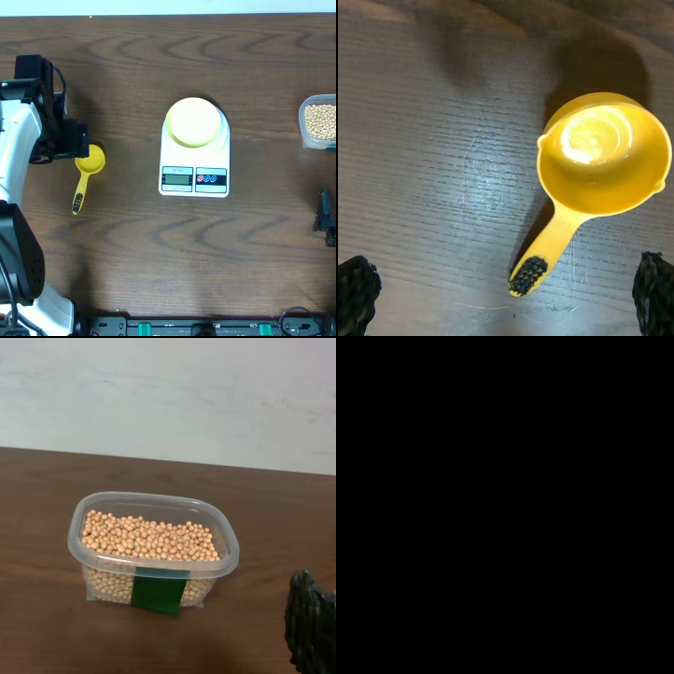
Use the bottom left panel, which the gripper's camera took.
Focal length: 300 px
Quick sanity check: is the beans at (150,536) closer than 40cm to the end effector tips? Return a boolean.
True
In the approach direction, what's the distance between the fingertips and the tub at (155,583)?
Around 14.3cm.
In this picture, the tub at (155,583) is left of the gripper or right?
Right.
